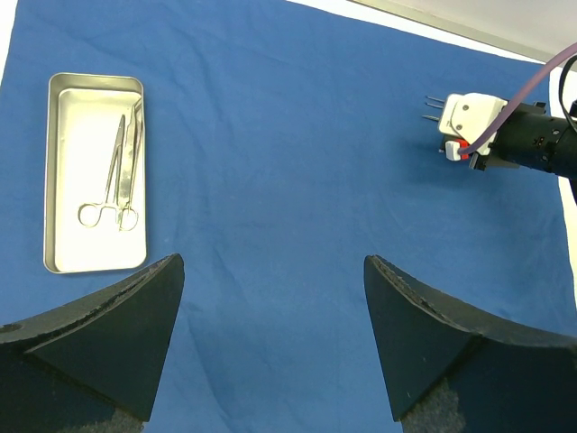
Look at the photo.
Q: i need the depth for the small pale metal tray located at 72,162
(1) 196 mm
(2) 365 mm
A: (2)
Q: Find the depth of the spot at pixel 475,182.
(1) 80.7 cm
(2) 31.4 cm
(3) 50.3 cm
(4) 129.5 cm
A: (3)
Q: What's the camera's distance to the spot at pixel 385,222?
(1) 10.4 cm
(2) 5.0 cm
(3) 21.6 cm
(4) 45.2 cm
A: (4)
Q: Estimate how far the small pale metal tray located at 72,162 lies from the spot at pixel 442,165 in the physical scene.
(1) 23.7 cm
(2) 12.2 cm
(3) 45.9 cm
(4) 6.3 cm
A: (3)
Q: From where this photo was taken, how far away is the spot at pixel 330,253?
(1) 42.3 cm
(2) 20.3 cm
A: (1)
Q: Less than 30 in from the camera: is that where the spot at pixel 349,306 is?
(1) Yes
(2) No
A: (1)
